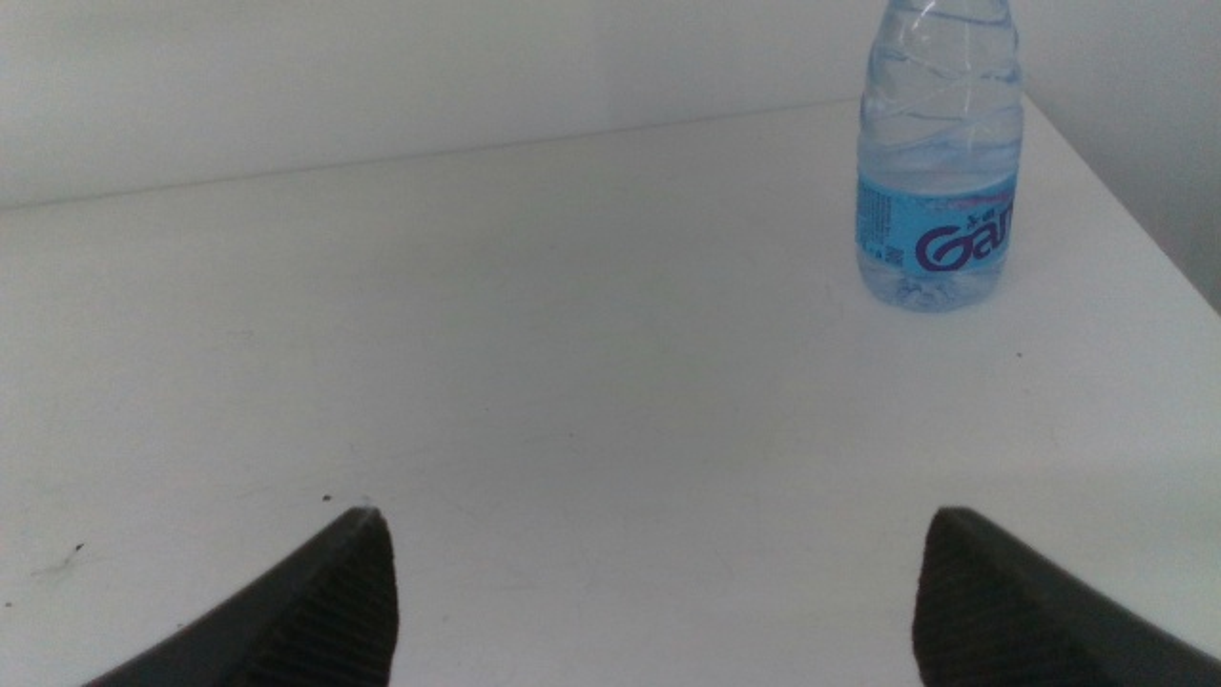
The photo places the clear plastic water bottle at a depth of 13.2 inches.
